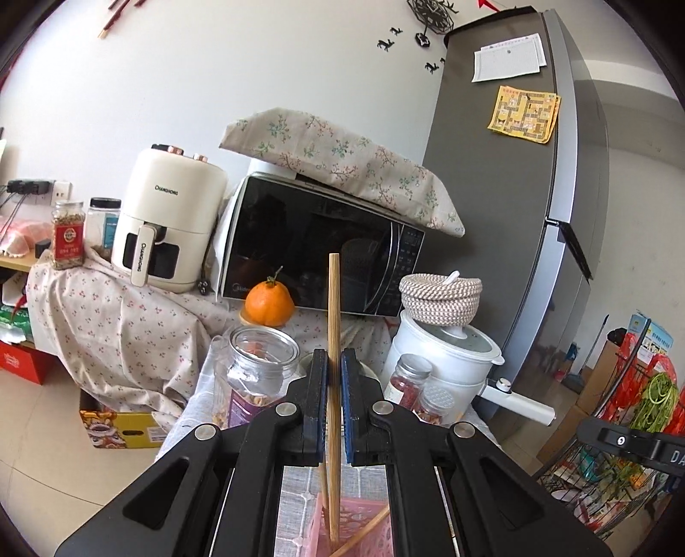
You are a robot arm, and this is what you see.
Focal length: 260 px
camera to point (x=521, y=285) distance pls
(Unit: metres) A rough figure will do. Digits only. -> 0.56
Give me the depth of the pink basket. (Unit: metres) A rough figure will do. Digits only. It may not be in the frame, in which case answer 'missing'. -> 0.19
